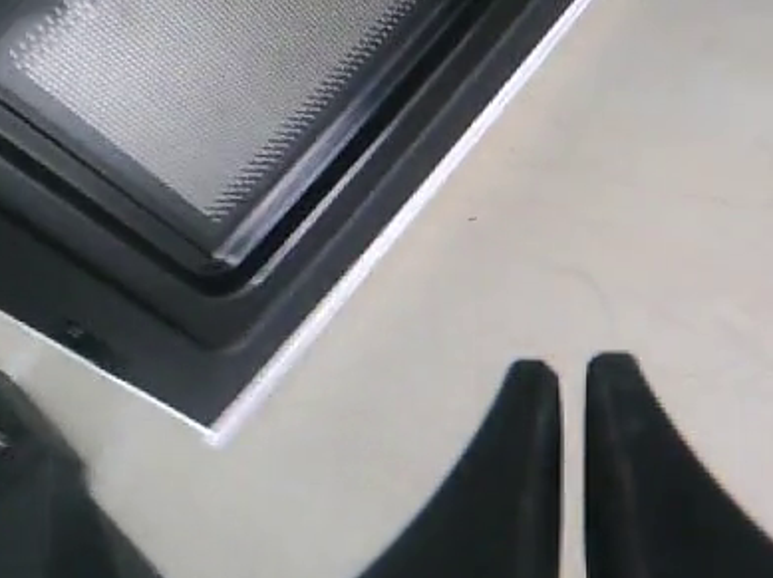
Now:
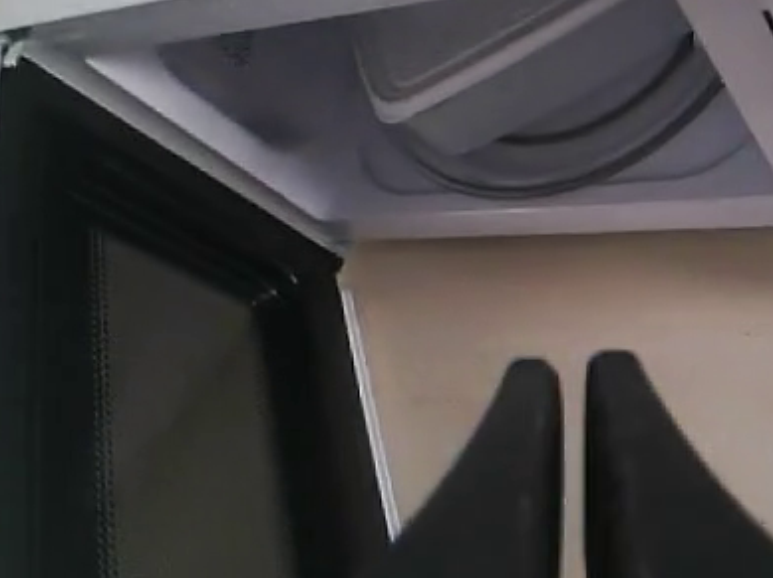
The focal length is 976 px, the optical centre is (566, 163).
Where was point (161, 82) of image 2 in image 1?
out of view
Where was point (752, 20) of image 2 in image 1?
out of view
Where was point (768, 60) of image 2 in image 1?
out of view
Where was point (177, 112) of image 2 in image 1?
out of view
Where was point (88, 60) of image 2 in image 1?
out of view
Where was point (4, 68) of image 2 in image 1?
out of view
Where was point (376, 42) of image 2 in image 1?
out of view
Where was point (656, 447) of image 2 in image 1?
on the gripper
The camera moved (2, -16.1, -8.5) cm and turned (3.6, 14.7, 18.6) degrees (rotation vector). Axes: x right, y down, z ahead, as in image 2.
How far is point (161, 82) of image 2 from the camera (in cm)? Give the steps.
Match in image 1: out of view, so can't triangulate
Depth by eye ~ 49.0 cm
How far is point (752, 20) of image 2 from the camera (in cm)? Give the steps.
Match in image 1: out of view, so can't triangulate
Depth by eye ~ 33.5 cm
